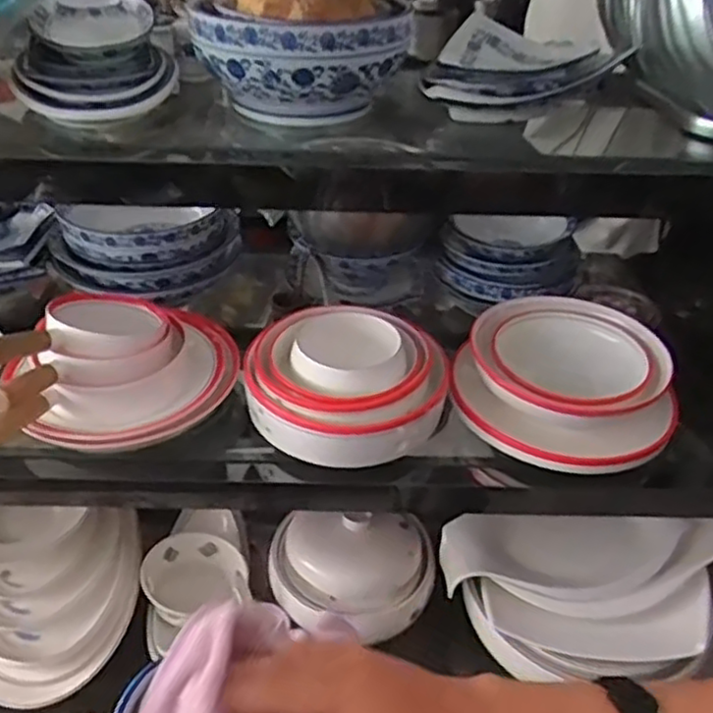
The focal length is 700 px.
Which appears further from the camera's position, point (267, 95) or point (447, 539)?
point (447, 539)

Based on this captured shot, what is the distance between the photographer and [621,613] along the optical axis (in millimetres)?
921

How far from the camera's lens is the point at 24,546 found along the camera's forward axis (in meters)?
1.070

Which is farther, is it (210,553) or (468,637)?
(210,553)

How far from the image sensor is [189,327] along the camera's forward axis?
3.340 feet

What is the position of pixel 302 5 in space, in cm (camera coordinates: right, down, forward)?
(-5.9, -38.6, 77.1)

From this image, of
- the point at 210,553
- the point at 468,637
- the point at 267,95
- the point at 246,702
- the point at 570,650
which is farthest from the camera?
the point at 210,553

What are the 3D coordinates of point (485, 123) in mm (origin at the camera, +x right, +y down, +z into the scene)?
(148, -268, 809)

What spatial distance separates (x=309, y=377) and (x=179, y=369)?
205 millimetres

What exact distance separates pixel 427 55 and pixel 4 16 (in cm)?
172.2

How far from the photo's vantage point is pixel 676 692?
1.433ft

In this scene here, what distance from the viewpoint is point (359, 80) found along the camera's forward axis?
2.594 feet

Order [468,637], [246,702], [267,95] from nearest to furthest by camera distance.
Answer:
[246,702]
[267,95]
[468,637]

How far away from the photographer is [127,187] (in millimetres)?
1762

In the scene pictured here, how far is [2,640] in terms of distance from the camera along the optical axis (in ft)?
3.186

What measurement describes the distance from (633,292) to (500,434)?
45.4 centimetres

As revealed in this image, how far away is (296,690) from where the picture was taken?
36.7 centimetres

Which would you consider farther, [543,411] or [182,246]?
[182,246]

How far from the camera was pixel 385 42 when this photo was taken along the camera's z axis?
767 mm

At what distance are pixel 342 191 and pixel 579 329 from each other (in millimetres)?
391

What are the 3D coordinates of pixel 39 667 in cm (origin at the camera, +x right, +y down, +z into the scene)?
(-42.4, 41.7, 94.2)

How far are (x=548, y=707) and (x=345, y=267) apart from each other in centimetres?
77.5

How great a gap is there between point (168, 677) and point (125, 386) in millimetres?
574
